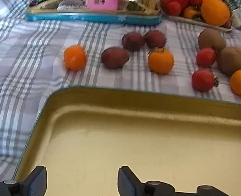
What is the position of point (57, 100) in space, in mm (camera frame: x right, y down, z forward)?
(-74, 2, 275)

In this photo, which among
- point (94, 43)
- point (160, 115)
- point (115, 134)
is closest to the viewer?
point (115, 134)

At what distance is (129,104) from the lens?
0.971ft

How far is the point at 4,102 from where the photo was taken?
29.7 cm

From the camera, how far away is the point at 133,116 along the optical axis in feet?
0.976

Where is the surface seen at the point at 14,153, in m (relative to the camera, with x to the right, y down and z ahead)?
(-0.128, 0.067, 0.264)

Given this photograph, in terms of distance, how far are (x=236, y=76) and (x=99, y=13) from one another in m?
0.296

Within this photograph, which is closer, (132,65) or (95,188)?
(95,188)

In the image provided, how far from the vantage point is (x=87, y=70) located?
365 mm

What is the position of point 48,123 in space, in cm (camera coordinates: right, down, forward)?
(-8.1, 2.8, 26.0)

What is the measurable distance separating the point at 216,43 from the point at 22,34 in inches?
14.72

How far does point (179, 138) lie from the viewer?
0.280 meters

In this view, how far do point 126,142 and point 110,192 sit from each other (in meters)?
0.065

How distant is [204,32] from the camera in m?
0.430

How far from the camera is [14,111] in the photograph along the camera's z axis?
0.290 meters

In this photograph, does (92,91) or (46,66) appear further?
(46,66)

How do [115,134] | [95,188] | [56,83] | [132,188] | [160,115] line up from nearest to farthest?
1. [132,188]
2. [95,188]
3. [115,134]
4. [160,115]
5. [56,83]

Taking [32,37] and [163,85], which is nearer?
[163,85]

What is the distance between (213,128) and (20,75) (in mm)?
290

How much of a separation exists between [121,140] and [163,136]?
0.172ft

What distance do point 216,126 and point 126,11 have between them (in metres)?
0.308

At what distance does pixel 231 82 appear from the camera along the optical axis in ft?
1.203

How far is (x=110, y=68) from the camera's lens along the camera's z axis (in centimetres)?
37.0
